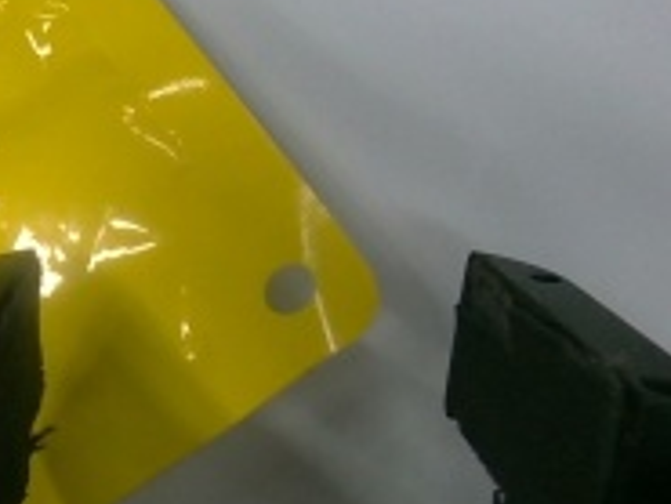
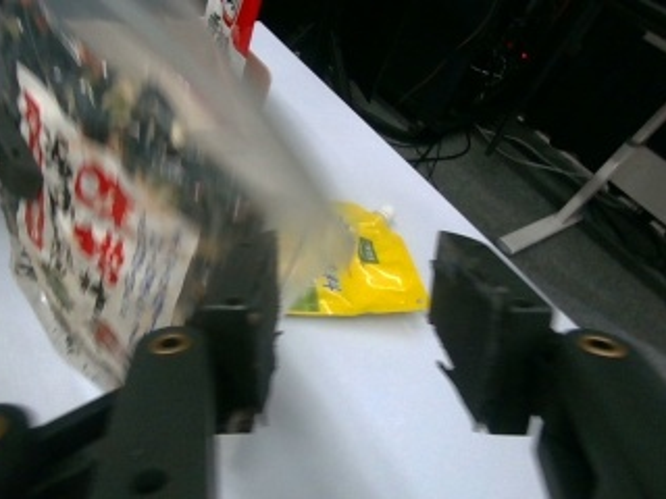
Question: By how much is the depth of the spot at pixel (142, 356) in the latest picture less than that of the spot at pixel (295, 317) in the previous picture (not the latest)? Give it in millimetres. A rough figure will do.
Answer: 34mm

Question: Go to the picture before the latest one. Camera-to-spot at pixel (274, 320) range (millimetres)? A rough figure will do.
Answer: 99mm

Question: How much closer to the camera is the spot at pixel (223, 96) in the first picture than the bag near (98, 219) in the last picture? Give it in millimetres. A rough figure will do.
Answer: 59mm

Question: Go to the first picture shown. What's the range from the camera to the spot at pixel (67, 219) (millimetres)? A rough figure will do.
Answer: 94mm

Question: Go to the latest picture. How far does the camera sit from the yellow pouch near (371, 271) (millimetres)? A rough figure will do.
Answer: 429mm

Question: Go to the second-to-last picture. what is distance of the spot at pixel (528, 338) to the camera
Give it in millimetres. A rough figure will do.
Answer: 88mm

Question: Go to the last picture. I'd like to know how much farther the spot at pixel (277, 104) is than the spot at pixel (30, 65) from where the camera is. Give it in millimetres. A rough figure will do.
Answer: 435mm

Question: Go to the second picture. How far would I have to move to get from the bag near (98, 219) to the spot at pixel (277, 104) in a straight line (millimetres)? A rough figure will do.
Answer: 465mm

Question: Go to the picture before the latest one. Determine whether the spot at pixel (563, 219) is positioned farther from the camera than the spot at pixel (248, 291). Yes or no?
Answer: yes

